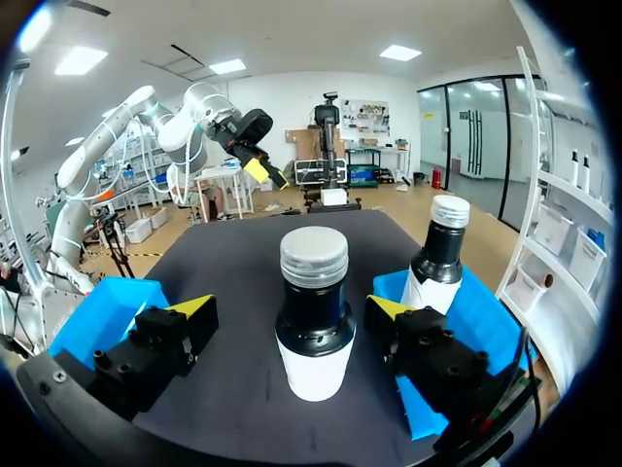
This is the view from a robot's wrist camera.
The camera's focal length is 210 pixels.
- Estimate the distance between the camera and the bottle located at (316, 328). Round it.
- roughly 12cm
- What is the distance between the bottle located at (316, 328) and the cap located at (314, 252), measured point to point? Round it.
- roughly 5cm
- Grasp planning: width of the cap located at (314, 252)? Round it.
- roughly 4cm
